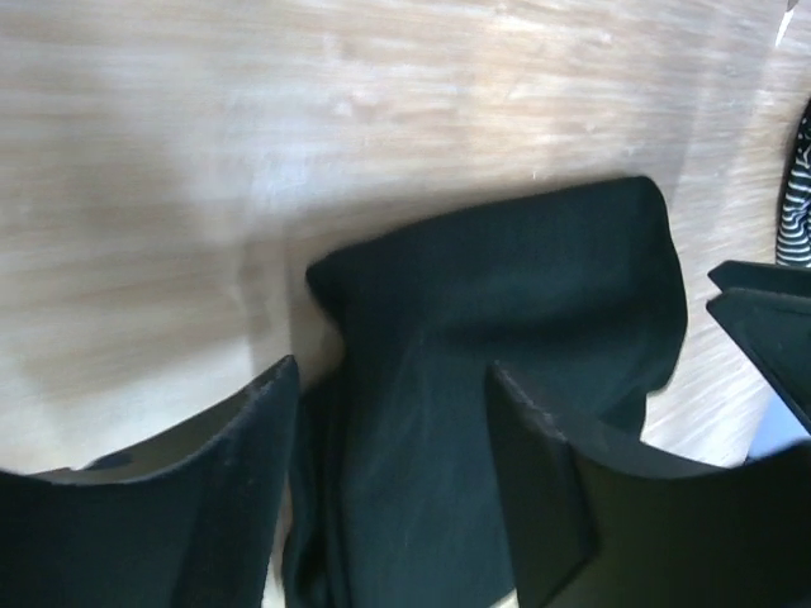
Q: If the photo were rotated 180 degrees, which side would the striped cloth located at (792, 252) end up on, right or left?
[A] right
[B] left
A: B
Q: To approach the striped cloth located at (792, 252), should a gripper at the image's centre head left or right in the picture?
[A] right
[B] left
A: A
